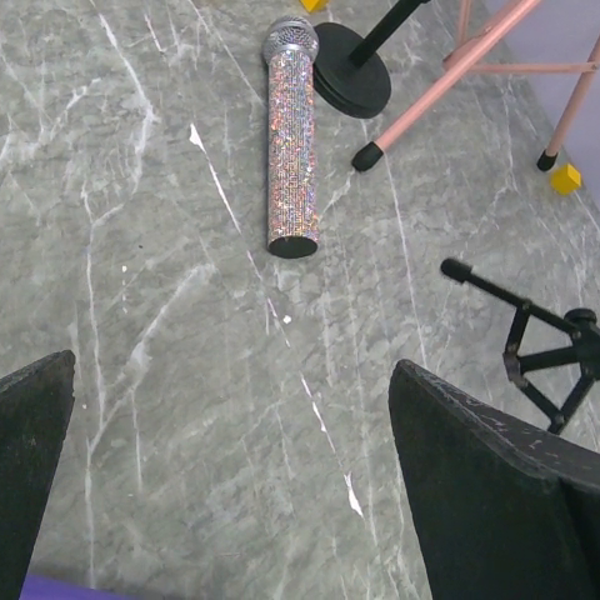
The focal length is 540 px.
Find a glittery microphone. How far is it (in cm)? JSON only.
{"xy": [291, 44], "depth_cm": 47.1}
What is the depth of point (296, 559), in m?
0.35
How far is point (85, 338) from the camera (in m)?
0.33
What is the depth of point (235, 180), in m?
0.44
